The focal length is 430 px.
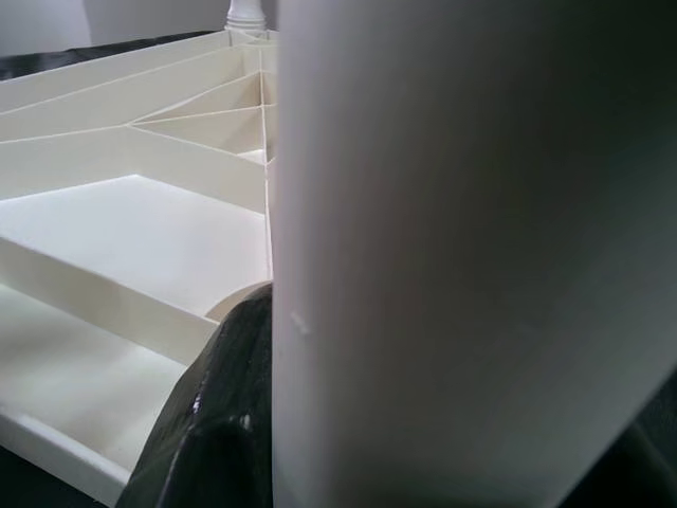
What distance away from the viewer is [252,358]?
6.4 centimetres

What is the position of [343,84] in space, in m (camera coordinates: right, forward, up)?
(0.000, 0.047, 0.018)

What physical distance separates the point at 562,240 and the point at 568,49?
0.020 m

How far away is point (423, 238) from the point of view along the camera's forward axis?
51 millimetres

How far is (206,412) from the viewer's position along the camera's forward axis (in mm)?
58

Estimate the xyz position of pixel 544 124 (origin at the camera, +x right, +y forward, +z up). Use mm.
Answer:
(22, 45, 13)

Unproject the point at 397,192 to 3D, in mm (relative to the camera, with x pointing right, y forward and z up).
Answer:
(7, 49, 6)

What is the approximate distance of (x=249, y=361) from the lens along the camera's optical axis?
0.208 feet

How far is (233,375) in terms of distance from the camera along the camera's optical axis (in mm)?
62

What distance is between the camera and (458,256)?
0.051 metres

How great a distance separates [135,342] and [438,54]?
0.155 m

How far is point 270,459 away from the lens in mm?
60

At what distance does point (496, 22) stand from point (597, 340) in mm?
42

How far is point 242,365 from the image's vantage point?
0.206 feet

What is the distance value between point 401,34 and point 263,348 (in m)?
0.046

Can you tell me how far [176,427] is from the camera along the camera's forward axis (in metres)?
0.059

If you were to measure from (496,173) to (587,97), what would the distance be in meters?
0.011

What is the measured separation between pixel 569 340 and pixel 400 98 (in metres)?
0.039
